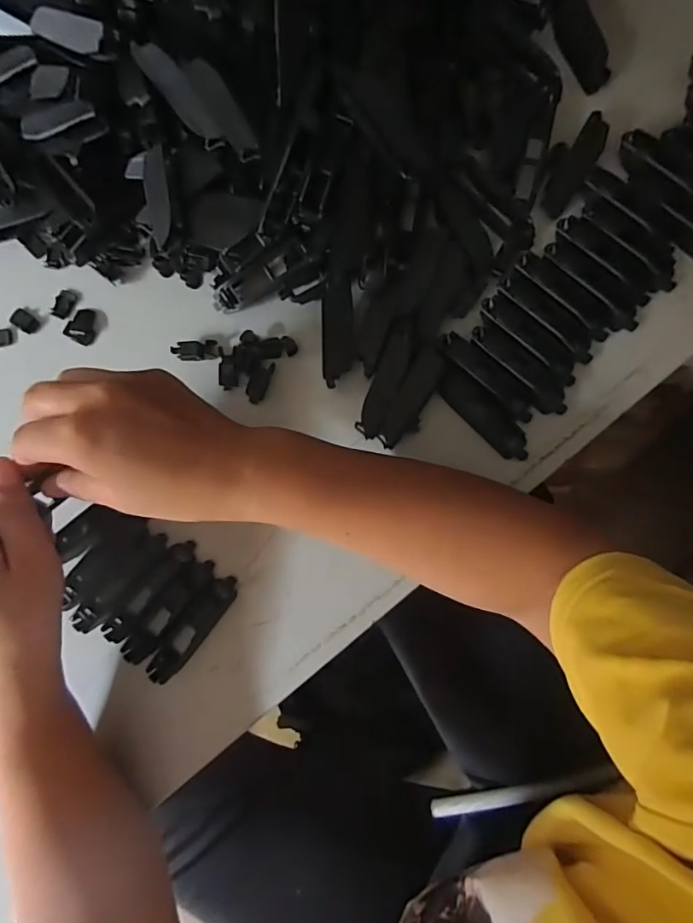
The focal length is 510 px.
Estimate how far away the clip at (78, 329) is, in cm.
35.5
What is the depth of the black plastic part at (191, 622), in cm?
32.3
